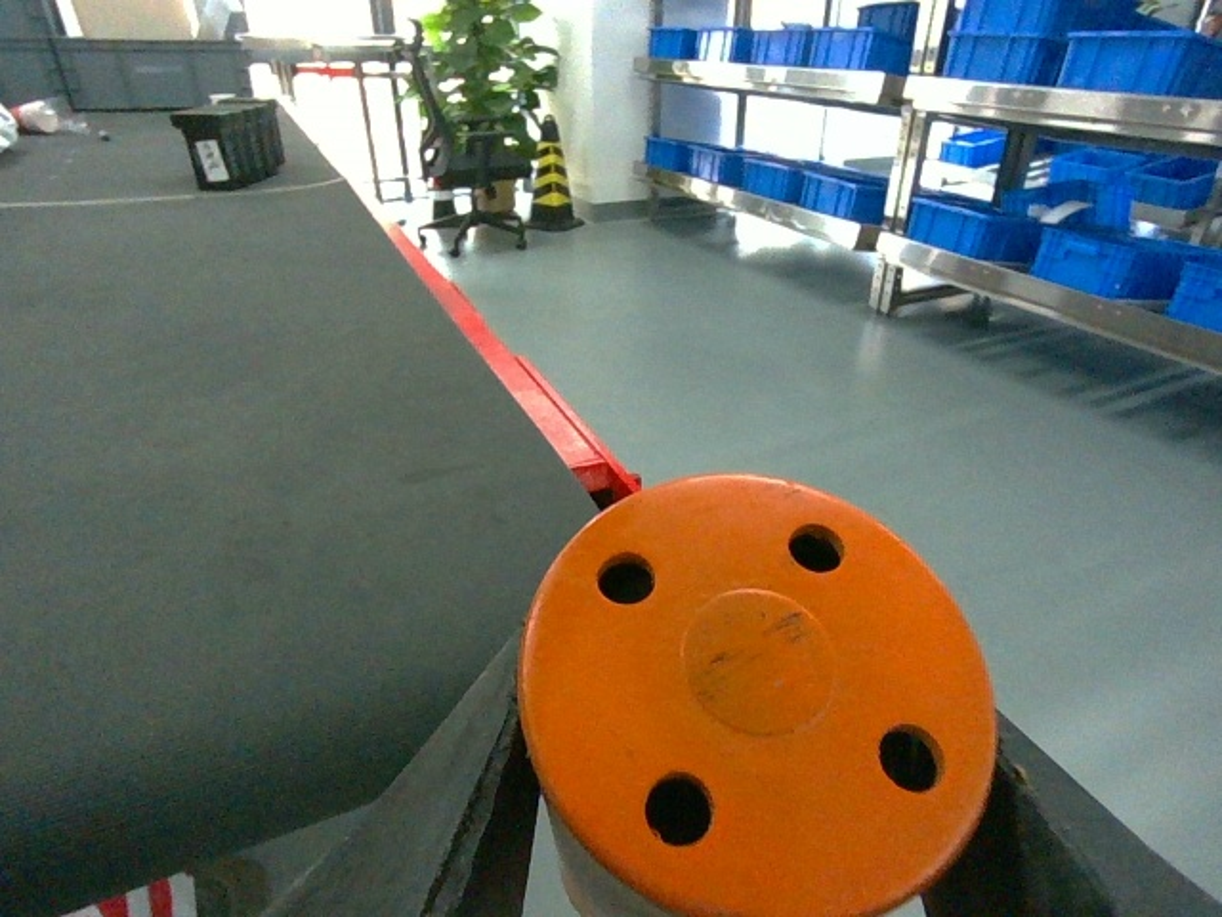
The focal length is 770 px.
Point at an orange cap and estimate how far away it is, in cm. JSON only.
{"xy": [757, 696], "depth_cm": 6.8}
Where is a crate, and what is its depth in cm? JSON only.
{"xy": [999, 62], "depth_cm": 246.5}
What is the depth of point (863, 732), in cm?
6.7
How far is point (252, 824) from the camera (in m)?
0.362
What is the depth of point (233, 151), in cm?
141.1
